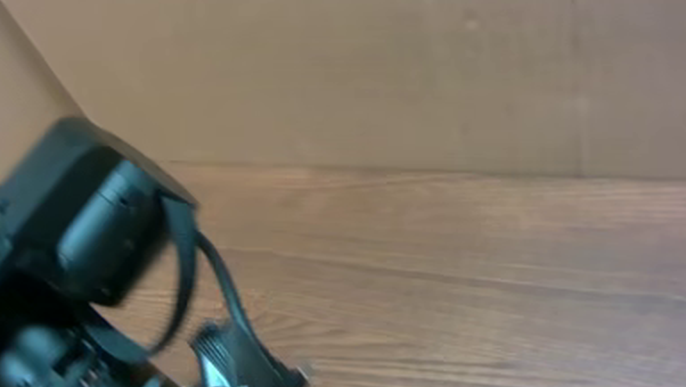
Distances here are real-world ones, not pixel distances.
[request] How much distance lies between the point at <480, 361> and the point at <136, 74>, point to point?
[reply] Roughly 0.647 m
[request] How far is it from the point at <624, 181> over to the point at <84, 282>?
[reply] Roughly 0.651 m
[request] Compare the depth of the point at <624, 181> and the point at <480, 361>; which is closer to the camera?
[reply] The point at <480, 361>
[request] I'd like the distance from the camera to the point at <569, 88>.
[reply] Roughly 0.650 m
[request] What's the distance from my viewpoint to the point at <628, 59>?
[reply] Roughly 0.604 m
